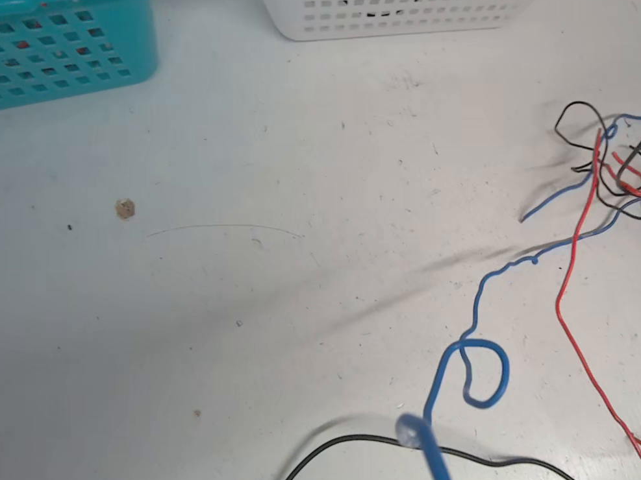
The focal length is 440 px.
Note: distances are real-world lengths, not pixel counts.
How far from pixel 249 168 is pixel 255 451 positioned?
0.555ft

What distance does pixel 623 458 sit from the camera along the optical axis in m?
0.252

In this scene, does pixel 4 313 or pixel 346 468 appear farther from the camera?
pixel 4 313

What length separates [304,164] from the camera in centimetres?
32.5

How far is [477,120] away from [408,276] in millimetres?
138

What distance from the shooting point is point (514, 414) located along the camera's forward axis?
0.264 meters

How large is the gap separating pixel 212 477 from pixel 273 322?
85 mm

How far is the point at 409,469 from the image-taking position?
0.256 m

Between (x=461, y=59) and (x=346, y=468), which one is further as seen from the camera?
(x=461, y=59)

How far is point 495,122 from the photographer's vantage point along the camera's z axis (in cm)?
33.8

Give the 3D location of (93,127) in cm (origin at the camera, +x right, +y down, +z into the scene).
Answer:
(-13.1, -6.3, 32.7)

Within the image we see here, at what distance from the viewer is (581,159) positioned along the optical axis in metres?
0.329

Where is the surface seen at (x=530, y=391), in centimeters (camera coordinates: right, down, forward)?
(14.3, 9.8, 26.9)

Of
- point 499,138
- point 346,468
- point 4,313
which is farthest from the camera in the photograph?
point 499,138

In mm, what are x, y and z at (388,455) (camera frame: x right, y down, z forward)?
(42, 125, 259)

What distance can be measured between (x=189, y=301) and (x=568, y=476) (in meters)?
0.263

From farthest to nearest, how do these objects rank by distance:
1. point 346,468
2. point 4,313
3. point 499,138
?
point 499,138
point 4,313
point 346,468

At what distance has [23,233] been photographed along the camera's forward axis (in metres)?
0.300

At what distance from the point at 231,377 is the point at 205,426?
0.091 ft

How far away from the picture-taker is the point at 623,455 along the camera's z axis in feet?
0.829

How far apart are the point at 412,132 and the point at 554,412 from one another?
0.218m

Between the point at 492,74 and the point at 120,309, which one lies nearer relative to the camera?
the point at 120,309

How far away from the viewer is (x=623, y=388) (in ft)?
0.879
